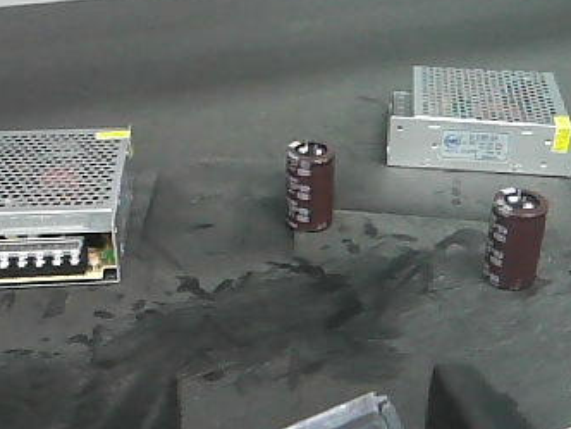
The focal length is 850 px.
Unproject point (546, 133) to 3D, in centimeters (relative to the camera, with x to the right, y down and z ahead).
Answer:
(17.8, -5.5, 57.9)

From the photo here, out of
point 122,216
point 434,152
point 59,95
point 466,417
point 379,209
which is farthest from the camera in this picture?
point 59,95

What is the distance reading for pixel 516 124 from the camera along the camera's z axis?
0.581 metres

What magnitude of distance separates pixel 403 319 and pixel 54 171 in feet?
0.748

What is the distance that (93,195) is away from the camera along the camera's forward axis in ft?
1.619

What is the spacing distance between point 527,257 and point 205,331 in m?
0.181

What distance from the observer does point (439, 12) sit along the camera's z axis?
90.8cm

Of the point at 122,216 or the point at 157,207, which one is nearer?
the point at 122,216

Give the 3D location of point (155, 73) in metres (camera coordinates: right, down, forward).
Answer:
(-0.115, -0.126, 0.760)

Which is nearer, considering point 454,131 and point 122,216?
point 122,216

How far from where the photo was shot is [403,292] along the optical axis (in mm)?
479

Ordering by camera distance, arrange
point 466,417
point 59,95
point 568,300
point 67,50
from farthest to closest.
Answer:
point 67,50 > point 59,95 > point 568,300 > point 466,417

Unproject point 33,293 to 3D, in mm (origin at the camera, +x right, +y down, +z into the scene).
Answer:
(-139, 44, 478)

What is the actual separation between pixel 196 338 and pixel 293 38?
462 mm

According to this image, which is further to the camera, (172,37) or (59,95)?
(172,37)

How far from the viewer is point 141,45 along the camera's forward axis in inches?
32.15

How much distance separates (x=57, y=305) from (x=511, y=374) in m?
0.243

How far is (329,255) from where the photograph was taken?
51.1cm

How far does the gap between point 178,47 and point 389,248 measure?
38.8 cm

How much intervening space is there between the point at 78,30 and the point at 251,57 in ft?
0.617

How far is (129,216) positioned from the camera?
0.549 m

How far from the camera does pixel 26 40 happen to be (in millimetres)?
829

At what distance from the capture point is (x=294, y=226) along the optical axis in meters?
0.535
